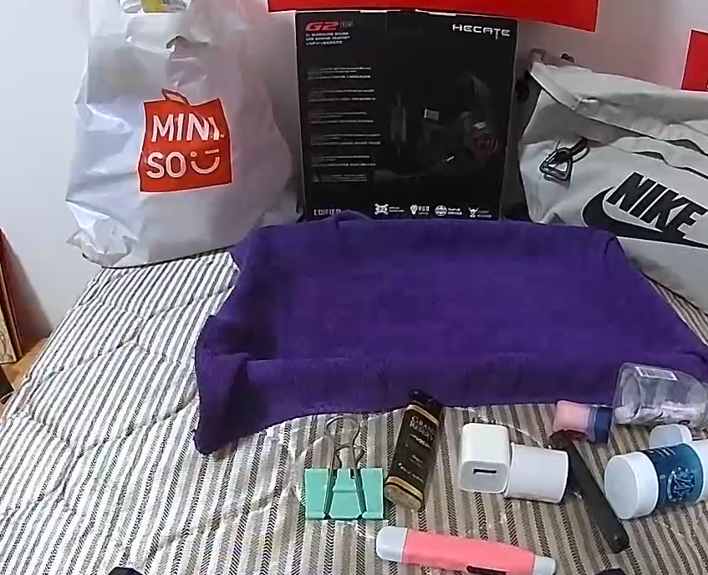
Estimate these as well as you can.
Q1. Let me know the depth of the spot at (387,81). Reply in plain English.
A1. The spot at (387,81) appears at a camera distance of 476 mm.

Q2. Would you say the spot at (440,77) or the spot at (46,118) is farther from the camera? Reply in plain English.
A2. Checking the spot at (440,77) against the spot at (46,118), the farther from the camera turns out to be the spot at (46,118).

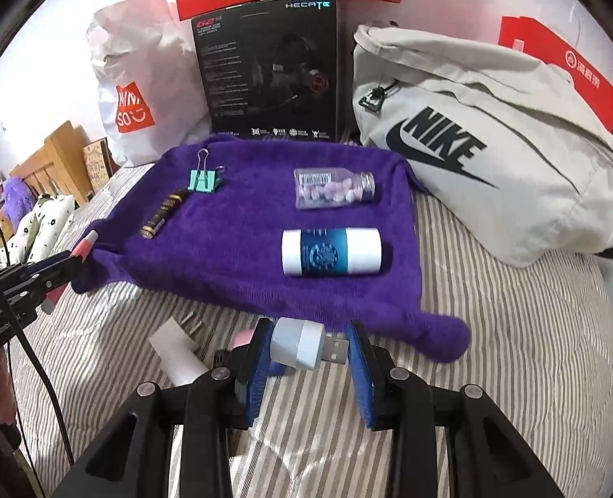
Q3. Let me know the depth of the spot at (194,346). Reply in plain English.
A3. The spot at (194,346) appears at a camera distance of 165 mm.

Q4. Would you say the spot at (321,314) or the spot at (146,178) is farther from the camera? Reply in plain English.
A4. Checking the spot at (321,314) against the spot at (146,178), the farther from the camera turns out to be the spot at (146,178).

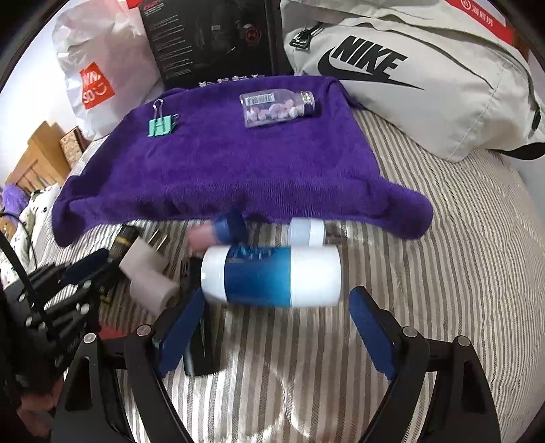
Q5. Let me know the depth of the spot at (259,170). Reply in plain English.
A5. The spot at (259,170) appears at a camera distance of 179 mm.

Q6. Would you say the spot at (285,142) or the spot at (324,237) is farther from the camera? Reply in plain English.
A6. Checking the spot at (285,142) against the spot at (324,237), the farther from the camera turns out to be the spot at (285,142).

